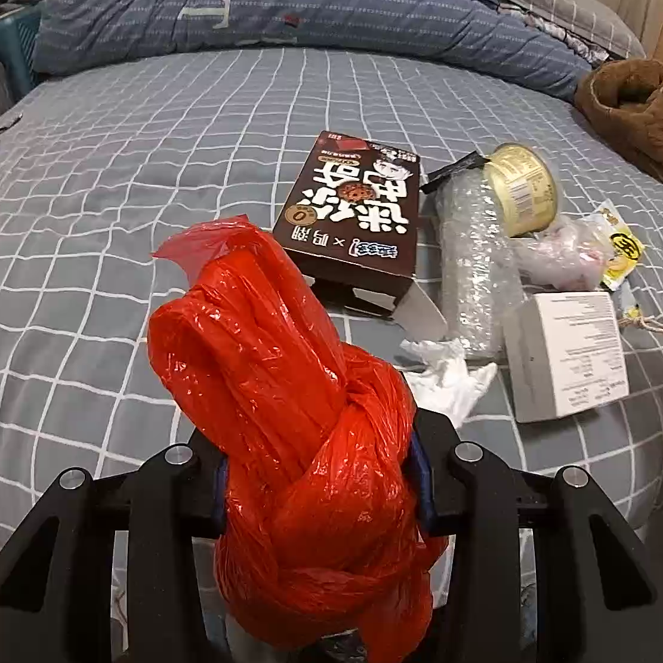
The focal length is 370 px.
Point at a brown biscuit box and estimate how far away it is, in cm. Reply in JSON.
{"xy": [355, 218], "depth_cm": 23.7}
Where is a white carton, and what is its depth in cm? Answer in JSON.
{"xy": [570, 355], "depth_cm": 16.8}
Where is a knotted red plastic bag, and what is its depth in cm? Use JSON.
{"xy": [290, 415], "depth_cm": 7.9}
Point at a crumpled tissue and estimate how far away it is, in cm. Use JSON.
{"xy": [445, 373], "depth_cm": 18.0}
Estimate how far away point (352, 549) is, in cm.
6.7
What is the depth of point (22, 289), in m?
0.224
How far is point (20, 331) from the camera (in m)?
0.202
